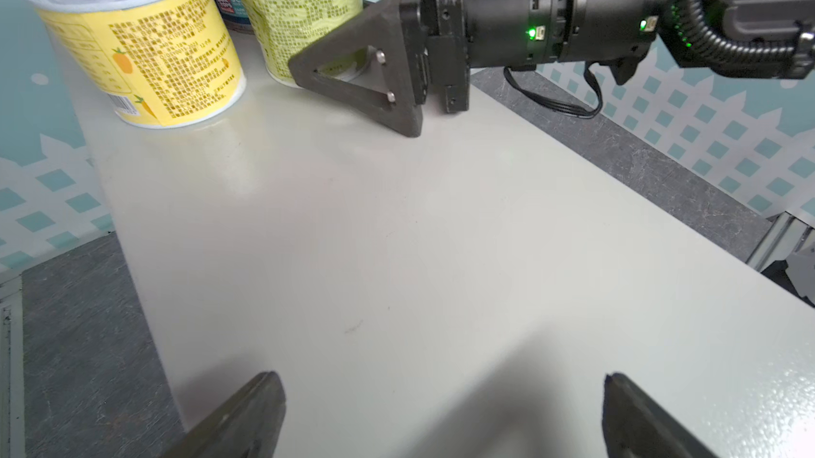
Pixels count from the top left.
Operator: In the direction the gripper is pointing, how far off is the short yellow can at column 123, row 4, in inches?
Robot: 4.2
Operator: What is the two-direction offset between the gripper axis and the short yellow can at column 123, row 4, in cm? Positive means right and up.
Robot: -14.0, 10.0
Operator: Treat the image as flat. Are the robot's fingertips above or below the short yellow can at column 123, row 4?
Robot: below
